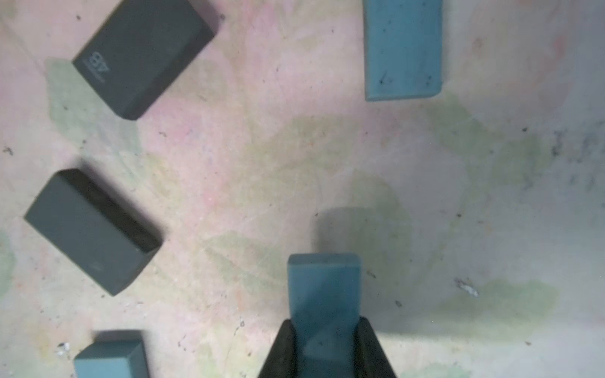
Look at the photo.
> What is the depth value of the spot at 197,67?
9.8cm, roughly.
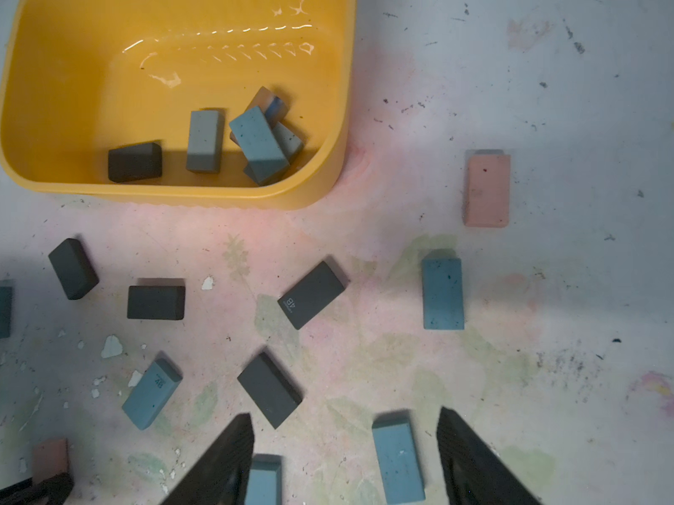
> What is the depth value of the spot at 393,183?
21.1cm, roughly.
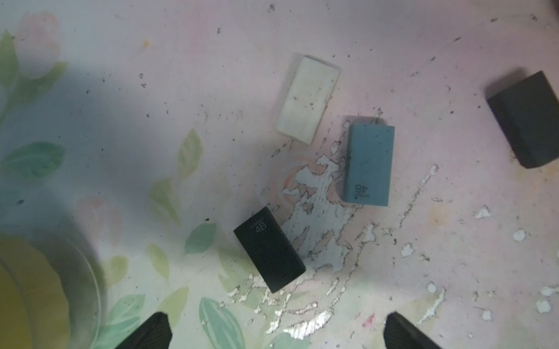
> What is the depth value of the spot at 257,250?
13.6cm, roughly.
